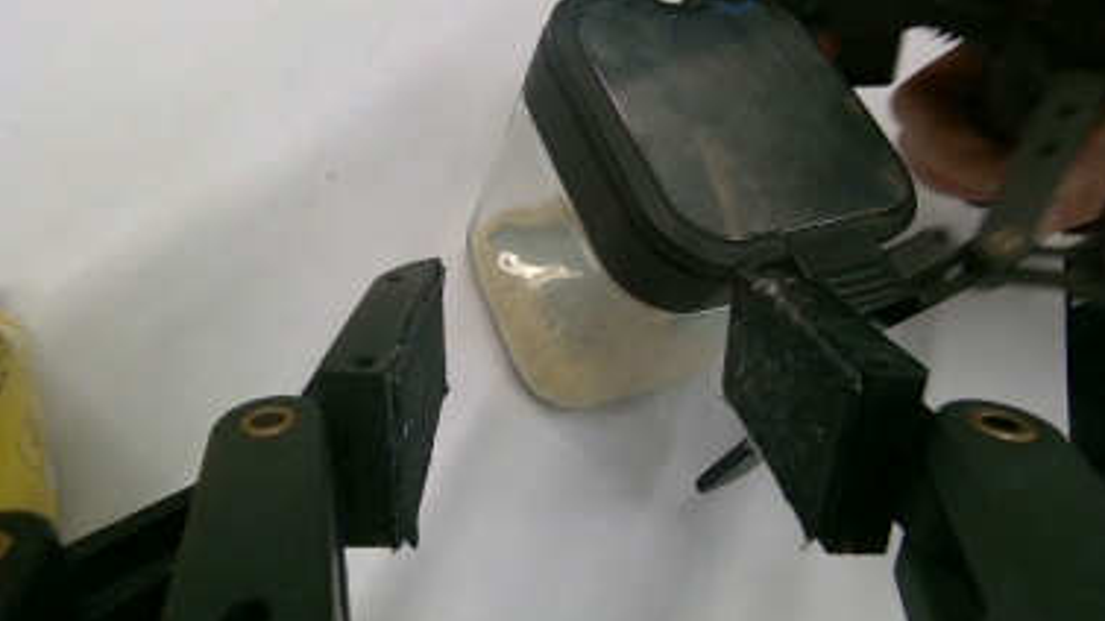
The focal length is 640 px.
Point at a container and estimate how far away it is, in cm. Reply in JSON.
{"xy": [699, 159], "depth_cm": 13.3}
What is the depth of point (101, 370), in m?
0.157
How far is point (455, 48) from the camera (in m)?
0.247
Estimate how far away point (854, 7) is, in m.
0.176
